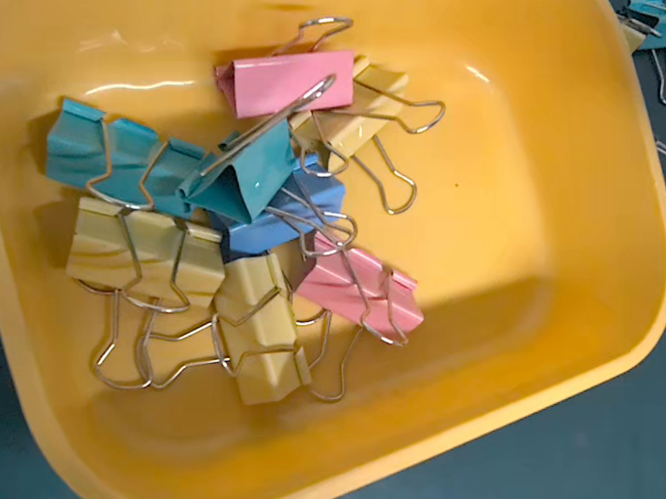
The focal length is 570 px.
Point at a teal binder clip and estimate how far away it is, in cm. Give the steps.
Position in the image: (110, 155)
Endpoints: (110, 201), (137, 122)
Size in the image = sqrt((137 - 110)**2 + (201 - 122)**2) = 83 px
Real size ~ 3.0 cm
Depth = focal length * real size / size in the image = 570 * 3.0 / 83 = 20.6 cm
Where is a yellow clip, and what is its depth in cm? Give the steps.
Position in the image: (268, 363)
Endpoints: (222, 340), (295, 319)
Size in the image = sqrt((295 - 222)**2 + (340 - 319)**2) = 76 px
Real size ~ 2.8 cm
Depth = focal length * real size / size in the image = 570 * 2.8 / 76 = 21.0 cm
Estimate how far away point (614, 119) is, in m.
0.236
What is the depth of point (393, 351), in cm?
24.4
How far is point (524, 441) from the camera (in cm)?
27.1
